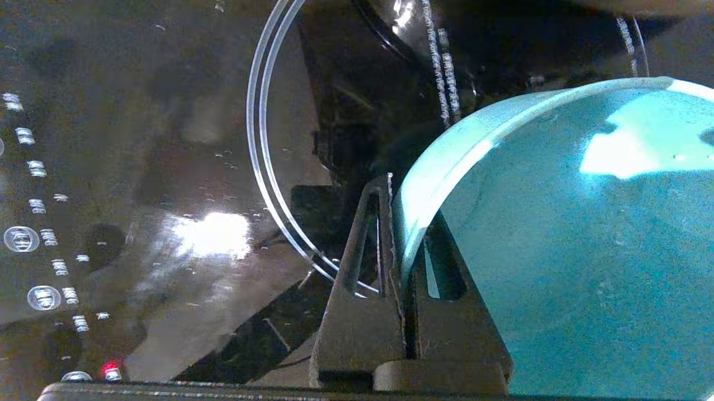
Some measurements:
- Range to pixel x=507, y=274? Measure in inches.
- 7.0 inches
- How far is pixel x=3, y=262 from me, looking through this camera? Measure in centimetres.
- 17.1 centimetres
